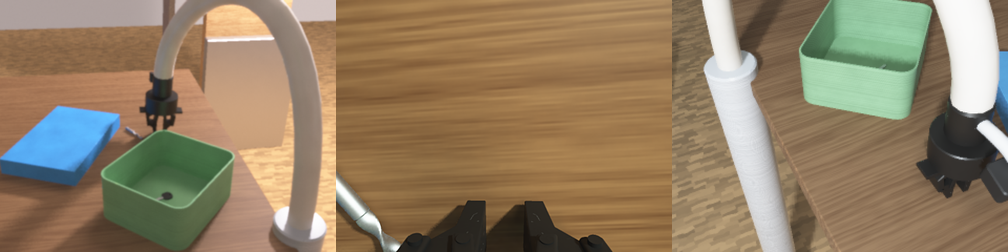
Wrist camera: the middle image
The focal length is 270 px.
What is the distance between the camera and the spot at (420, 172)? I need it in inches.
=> The camera is 4.5 inches from the spot at (420, 172).
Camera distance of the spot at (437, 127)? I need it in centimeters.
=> 10.9 centimeters, roughly.
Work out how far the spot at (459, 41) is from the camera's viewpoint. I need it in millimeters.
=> Estimated at 100 millimeters.
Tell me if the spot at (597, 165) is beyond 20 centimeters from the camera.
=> no
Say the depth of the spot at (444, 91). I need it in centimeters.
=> Estimated at 10.5 centimeters.
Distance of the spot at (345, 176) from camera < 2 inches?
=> no
